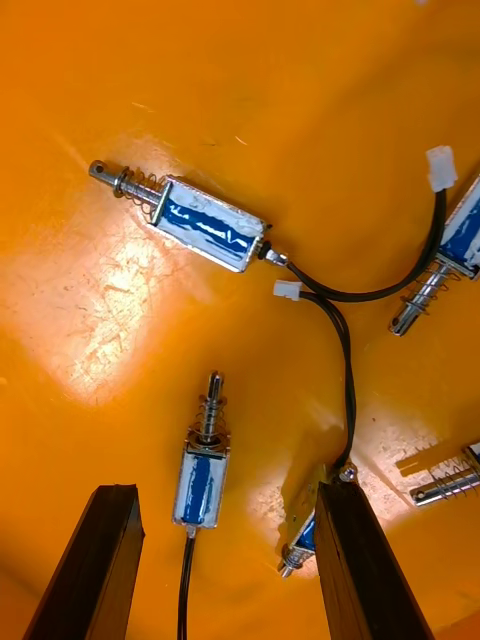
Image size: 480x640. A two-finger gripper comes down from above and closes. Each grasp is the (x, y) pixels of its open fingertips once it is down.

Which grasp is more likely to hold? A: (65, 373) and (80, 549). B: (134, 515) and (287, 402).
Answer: B

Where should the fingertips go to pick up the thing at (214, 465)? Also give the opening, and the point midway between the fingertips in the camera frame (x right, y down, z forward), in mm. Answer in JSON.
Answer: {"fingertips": [[155, 428], [262, 449]], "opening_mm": 38, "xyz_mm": [-8, 45, 137]}

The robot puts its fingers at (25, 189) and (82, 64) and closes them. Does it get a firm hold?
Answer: No

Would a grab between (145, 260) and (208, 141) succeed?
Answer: Yes

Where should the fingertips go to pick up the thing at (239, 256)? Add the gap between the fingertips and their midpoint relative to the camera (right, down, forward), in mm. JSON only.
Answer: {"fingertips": [[163, 270], [217, 149]], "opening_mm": 39, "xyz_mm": [-12, -29, 115]}

